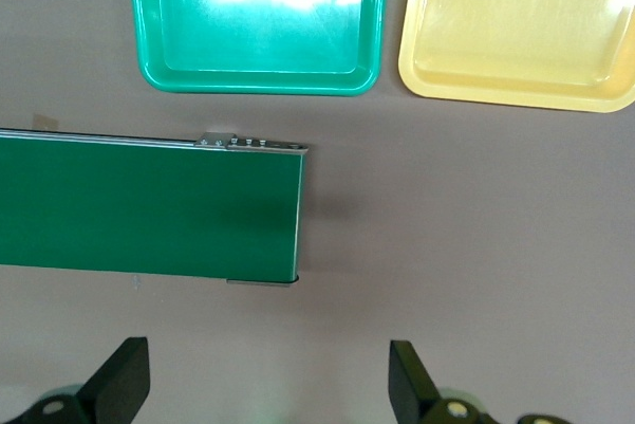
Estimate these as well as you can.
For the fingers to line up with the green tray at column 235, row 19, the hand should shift 5.5 centimetres left.
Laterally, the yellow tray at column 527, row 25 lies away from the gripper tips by 25.5 centimetres right.
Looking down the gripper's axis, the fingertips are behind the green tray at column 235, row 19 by 29.5 centimetres.
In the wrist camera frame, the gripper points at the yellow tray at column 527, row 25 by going up.
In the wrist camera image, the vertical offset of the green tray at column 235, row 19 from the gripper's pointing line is 22.0 centimetres up.
